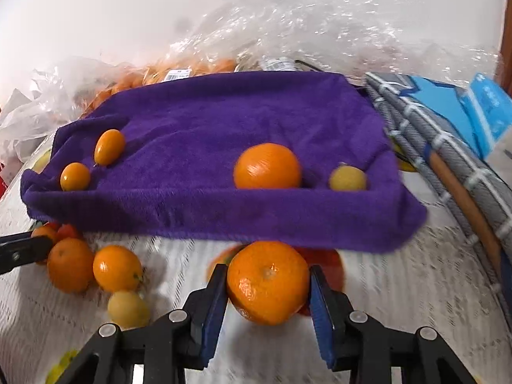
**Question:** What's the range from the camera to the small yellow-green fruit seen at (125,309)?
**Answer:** Approximately 0.108 metres.

